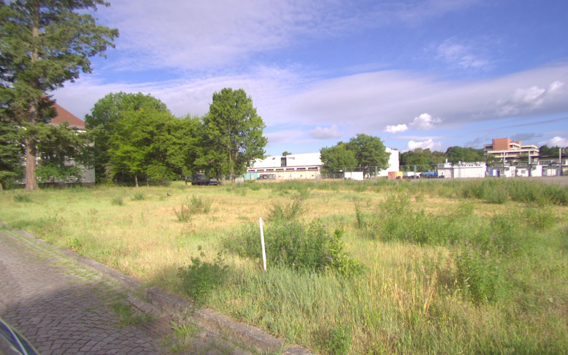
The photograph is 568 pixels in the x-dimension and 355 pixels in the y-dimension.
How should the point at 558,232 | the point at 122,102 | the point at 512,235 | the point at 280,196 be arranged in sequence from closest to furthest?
the point at 512,235 < the point at 558,232 < the point at 280,196 < the point at 122,102

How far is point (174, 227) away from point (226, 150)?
3440cm

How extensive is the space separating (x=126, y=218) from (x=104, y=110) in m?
58.1

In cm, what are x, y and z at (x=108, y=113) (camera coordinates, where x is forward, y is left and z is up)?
(6357, 3318, 1167)

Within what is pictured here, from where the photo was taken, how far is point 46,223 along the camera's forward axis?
10.1 m

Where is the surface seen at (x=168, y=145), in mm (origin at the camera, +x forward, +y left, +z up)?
(45391, 15584, 4216)

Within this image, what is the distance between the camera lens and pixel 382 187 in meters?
24.0

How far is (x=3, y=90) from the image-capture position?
104 ft

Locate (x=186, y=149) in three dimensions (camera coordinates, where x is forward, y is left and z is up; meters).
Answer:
(44.85, 13.04, 3.57)

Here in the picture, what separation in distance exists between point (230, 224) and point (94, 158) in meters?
59.6

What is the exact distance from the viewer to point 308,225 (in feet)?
28.6

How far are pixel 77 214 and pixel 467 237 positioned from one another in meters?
12.9

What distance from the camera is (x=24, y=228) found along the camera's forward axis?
1019 centimetres

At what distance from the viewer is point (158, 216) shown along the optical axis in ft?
42.6

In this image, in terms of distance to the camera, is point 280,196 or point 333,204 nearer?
point 333,204

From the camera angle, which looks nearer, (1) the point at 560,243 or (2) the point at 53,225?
(1) the point at 560,243

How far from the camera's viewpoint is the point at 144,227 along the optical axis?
9719 mm

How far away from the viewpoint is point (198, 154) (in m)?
39.4

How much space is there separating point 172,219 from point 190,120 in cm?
3780

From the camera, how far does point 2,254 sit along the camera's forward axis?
7125mm

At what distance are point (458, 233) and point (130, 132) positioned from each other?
50334 millimetres

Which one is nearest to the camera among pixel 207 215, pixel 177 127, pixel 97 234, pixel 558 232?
pixel 558 232

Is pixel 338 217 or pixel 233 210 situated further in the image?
pixel 233 210
